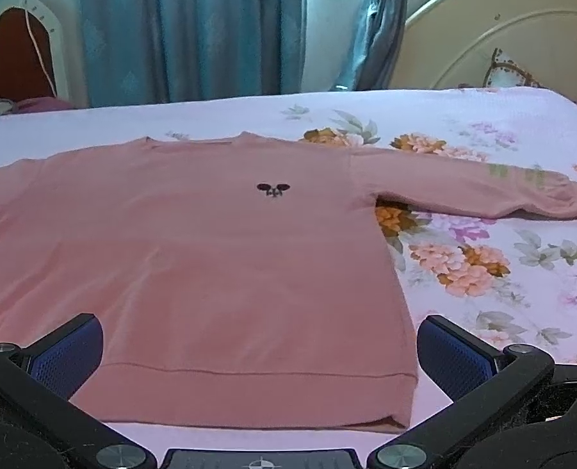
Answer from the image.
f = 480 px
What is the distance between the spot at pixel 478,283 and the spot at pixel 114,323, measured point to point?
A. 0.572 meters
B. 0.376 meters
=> B
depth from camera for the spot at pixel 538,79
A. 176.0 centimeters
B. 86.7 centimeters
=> A
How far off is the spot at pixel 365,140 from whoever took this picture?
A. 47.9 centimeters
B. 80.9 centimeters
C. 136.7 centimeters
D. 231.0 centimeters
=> B
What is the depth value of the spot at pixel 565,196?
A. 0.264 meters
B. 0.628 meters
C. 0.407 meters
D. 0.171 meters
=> B
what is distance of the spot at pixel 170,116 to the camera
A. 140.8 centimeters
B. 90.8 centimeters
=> B
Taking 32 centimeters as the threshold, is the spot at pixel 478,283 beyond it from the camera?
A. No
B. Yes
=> B
